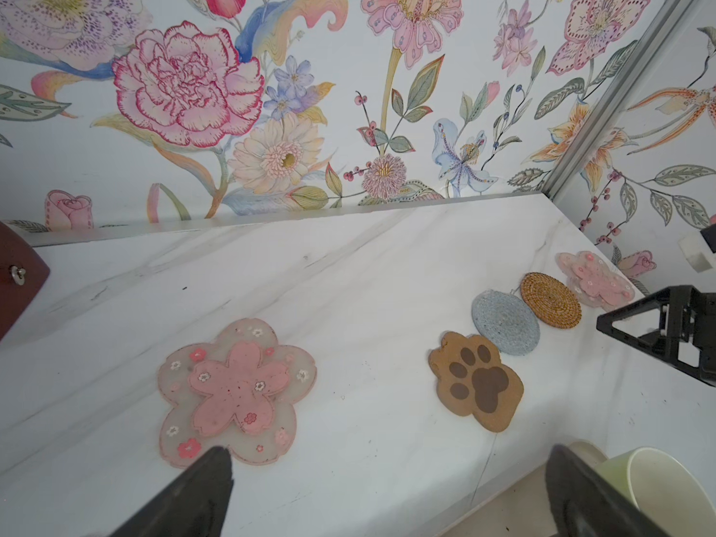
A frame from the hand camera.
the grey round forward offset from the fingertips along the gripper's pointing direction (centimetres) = 35.1
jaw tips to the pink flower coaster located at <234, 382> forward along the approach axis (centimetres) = 20.2
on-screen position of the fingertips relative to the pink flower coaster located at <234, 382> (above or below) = below
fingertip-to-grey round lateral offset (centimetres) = 17.9 right
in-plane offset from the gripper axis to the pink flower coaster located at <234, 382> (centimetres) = 16.0 left, then 15.5 down
